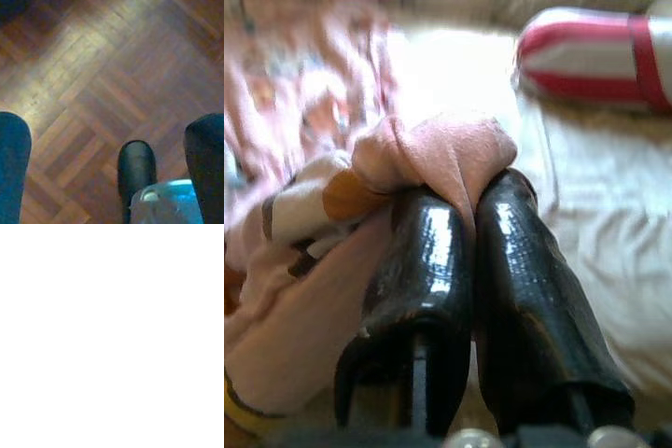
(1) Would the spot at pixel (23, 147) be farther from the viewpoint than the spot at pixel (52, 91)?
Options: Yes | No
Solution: No
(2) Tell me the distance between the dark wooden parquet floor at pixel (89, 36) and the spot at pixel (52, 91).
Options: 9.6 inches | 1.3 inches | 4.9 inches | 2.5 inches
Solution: 4.9 inches
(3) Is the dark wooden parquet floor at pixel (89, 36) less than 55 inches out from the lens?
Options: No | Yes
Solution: Yes
